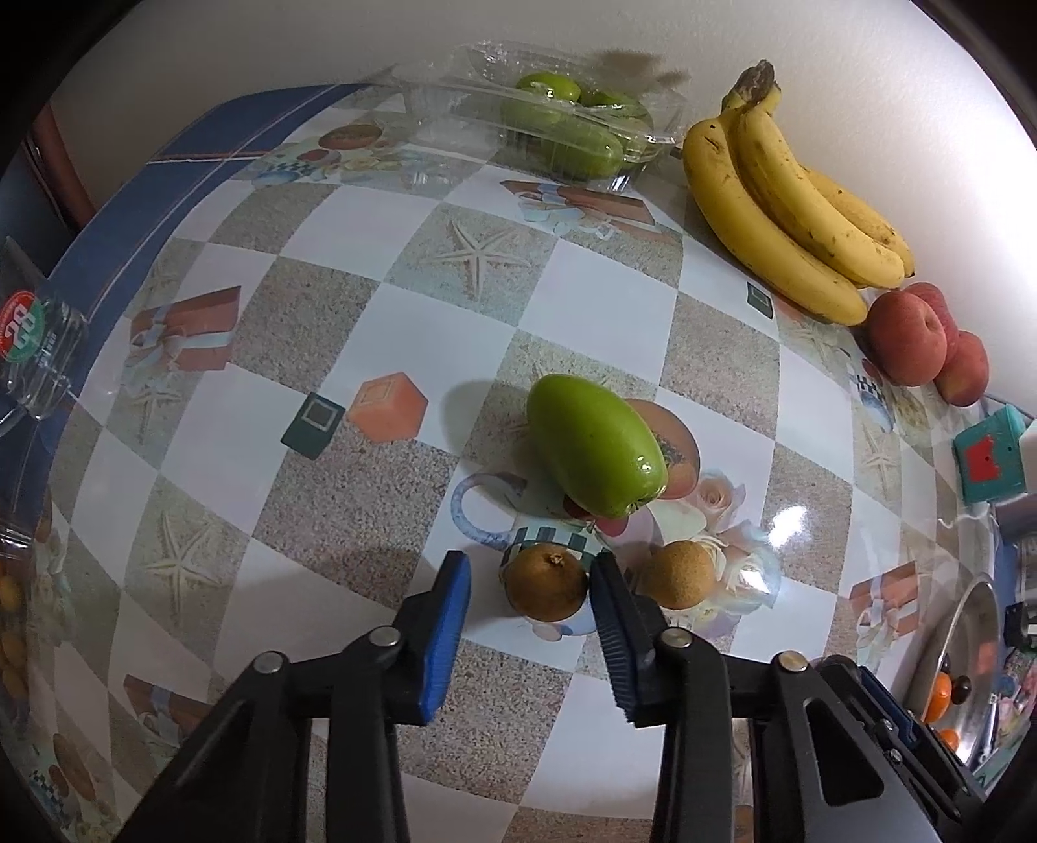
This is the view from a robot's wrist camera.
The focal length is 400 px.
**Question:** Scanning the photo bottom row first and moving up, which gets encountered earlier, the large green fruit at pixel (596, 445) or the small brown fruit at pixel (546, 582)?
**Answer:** the small brown fruit

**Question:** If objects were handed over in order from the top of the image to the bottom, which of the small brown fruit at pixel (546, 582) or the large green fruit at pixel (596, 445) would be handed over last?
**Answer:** the small brown fruit

